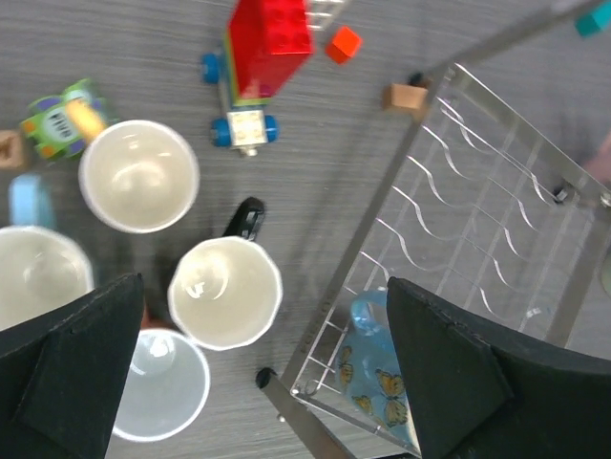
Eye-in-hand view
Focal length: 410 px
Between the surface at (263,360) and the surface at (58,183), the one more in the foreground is the surface at (58,183).
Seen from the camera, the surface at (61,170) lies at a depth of three hundred fifty-five millimetres.
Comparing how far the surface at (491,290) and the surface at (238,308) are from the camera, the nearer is the surface at (238,308).
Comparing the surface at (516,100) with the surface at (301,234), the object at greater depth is the surface at (516,100).
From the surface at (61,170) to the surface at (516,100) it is five hundred forty-nine millimetres.
